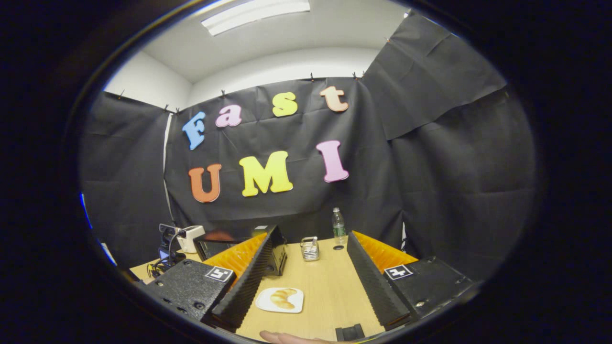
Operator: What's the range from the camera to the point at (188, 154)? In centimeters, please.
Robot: Around 100.9 cm
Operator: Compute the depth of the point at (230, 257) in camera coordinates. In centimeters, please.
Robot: Around 9.1 cm
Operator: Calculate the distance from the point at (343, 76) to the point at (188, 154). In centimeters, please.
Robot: Around 167.4 cm
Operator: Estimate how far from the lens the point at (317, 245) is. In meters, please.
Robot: Around 0.603 m
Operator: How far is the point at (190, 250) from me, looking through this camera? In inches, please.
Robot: Around 23.6 in
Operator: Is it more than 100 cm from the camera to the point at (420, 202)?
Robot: No
